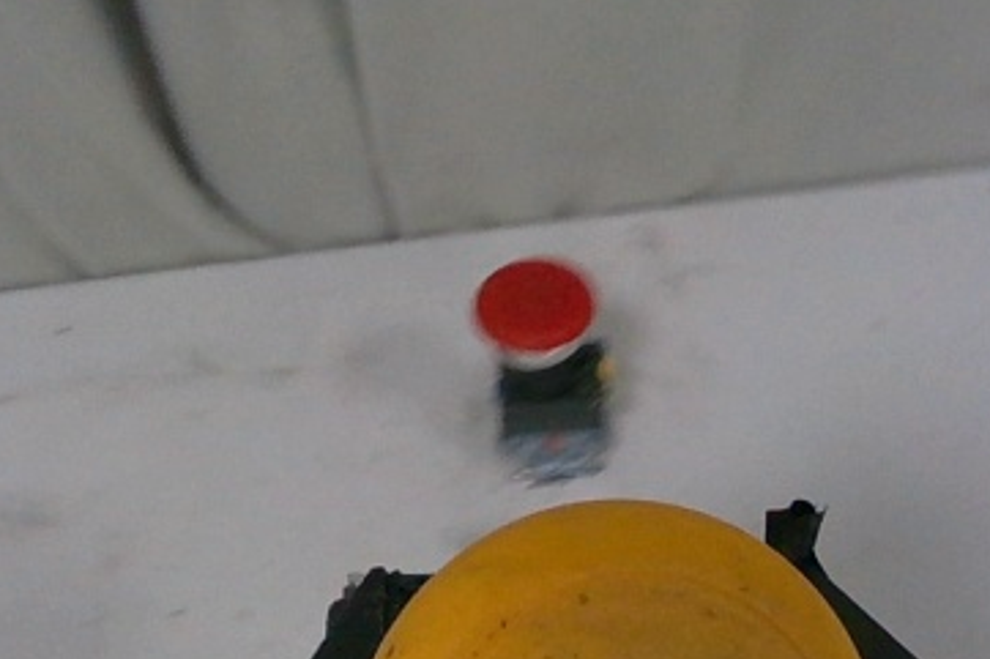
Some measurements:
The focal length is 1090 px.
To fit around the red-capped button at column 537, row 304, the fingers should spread 4cm.
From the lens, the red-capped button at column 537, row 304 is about 34cm away.
